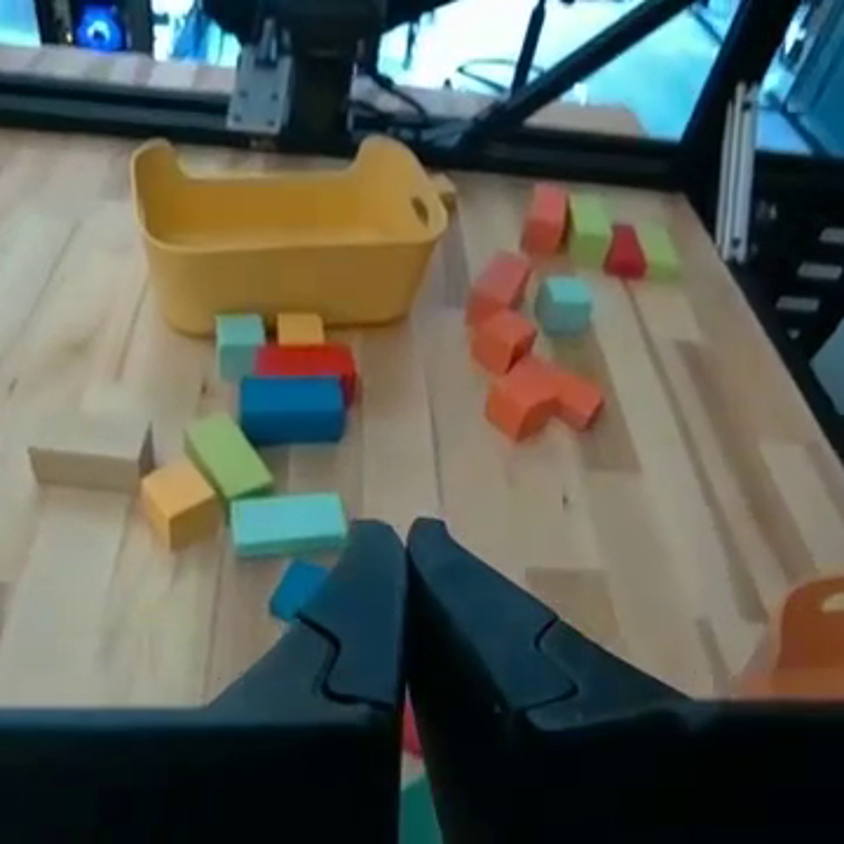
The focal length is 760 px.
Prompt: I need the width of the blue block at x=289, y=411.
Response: 3.8 cm

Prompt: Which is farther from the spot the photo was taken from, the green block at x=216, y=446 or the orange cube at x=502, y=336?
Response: the orange cube

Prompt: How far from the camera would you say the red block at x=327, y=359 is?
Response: 47.3 cm

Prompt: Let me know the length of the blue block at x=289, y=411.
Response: 6.0 cm

